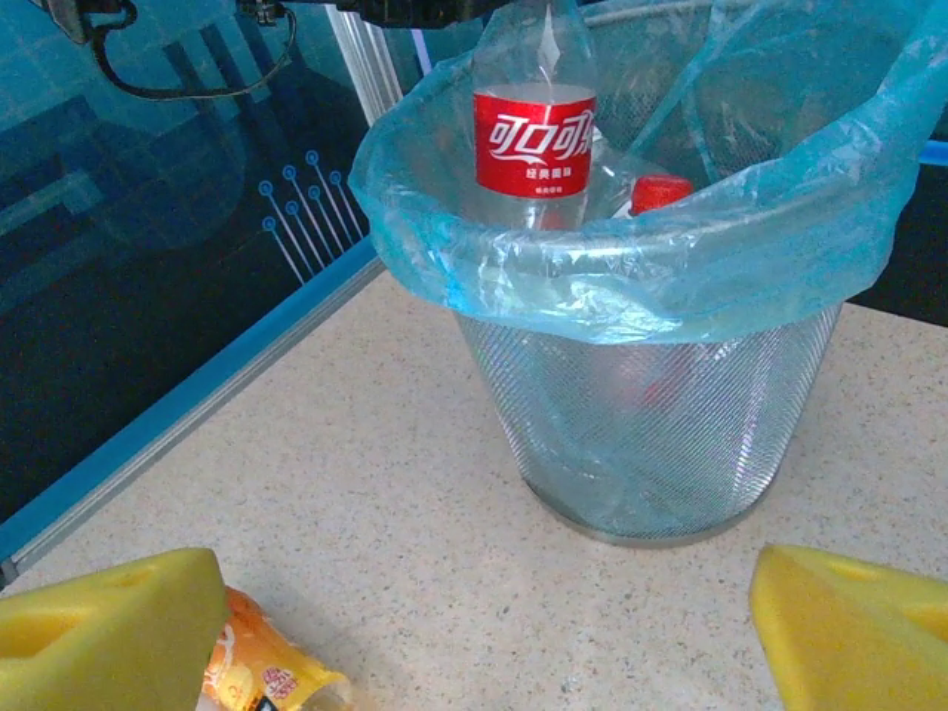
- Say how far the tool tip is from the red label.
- ~235mm
